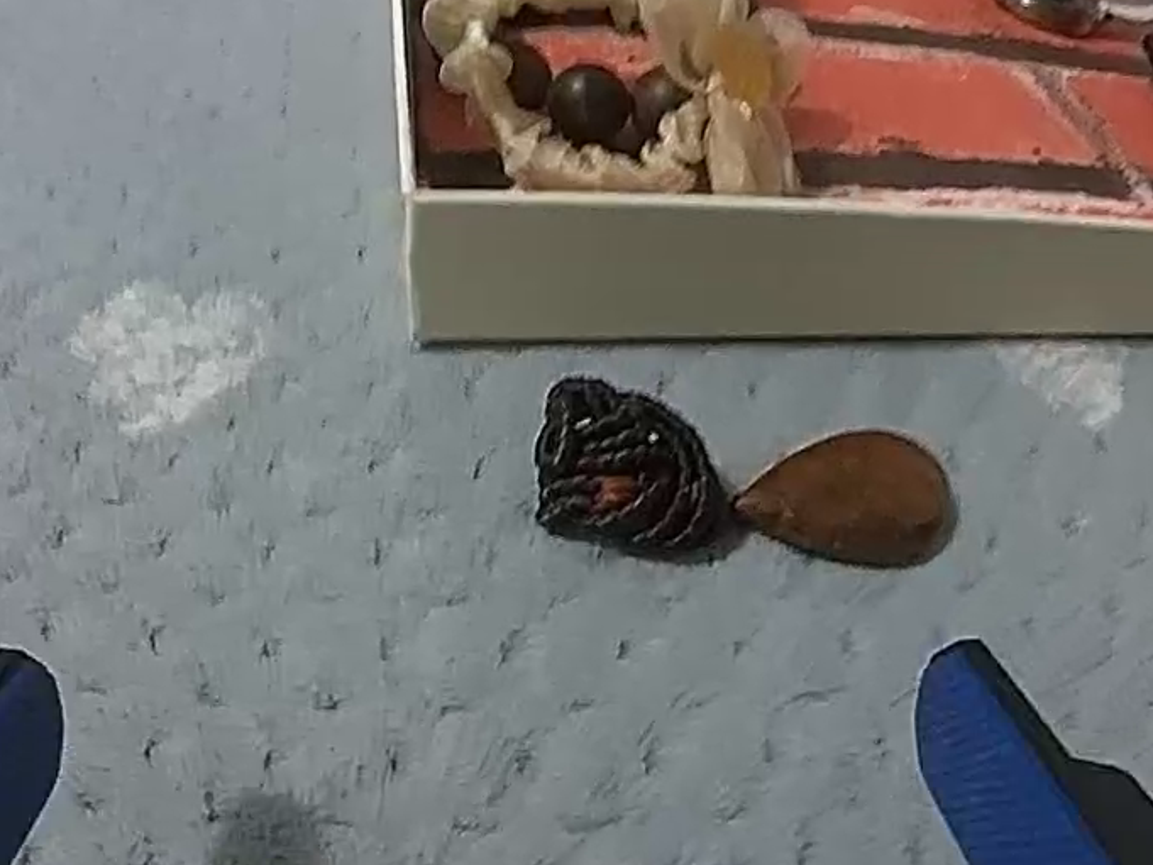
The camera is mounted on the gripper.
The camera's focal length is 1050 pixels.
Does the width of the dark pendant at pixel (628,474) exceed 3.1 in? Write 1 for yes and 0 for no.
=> 0
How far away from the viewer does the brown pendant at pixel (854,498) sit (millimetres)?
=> 169 mm
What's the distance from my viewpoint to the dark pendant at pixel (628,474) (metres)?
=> 0.164 m
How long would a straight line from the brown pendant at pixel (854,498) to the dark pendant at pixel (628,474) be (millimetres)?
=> 40 mm
